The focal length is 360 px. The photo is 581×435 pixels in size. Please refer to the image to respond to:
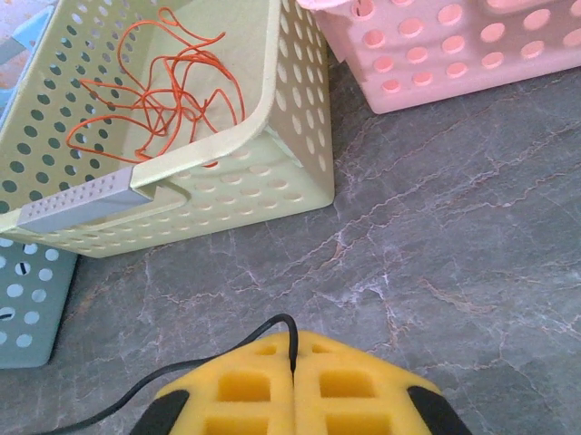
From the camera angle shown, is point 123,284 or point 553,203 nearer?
point 553,203

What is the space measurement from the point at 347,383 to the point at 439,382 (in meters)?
0.083

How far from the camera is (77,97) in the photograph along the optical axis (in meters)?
0.279

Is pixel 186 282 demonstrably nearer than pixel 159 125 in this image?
Yes

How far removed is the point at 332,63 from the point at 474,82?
0.095 metres

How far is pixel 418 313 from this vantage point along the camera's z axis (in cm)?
14.9

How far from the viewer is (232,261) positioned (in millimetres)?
206

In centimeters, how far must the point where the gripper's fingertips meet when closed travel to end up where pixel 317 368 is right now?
2.3

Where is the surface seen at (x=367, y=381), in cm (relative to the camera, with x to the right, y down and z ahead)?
(1.5, 3.4, 7.1)

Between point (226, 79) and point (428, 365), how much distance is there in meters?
0.238

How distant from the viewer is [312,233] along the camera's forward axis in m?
0.188

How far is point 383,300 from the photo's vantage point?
6.20 inches

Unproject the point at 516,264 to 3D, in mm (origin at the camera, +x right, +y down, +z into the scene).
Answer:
(88, 20, 139)

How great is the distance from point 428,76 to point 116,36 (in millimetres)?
299

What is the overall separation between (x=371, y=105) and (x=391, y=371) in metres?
0.148

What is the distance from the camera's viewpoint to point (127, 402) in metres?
0.201

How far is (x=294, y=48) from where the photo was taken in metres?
0.154

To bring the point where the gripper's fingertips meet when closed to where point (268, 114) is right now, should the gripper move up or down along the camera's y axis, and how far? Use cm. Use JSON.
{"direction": "up", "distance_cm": 6.8}

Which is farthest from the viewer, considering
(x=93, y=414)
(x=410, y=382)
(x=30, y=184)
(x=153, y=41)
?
(x=153, y=41)

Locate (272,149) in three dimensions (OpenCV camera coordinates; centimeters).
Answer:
(-0.8, -2.5, 13.5)

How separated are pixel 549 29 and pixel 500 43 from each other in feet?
0.054

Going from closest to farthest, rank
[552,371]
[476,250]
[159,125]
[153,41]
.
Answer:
[552,371], [476,250], [159,125], [153,41]

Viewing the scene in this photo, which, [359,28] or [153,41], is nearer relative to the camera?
[359,28]

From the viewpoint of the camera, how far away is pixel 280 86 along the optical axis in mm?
129

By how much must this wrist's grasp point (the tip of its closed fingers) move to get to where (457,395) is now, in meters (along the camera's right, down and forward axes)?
(0.060, 0.033, 0.038)

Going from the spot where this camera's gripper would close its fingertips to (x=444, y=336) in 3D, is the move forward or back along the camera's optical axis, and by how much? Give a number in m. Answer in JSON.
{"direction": "forward", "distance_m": 0.048}

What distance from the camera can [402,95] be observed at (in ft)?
0.583
